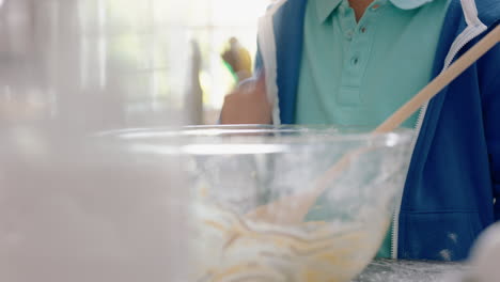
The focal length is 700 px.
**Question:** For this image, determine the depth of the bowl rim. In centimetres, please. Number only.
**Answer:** 61.1

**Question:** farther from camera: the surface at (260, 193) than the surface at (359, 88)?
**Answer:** No.

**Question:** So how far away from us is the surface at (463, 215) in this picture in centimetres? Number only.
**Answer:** 79.9

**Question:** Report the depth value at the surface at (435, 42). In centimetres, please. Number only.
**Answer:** 81.0

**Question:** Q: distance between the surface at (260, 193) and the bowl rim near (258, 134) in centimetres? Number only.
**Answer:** 10.7

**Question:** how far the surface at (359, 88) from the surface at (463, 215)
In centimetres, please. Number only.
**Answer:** 19.1

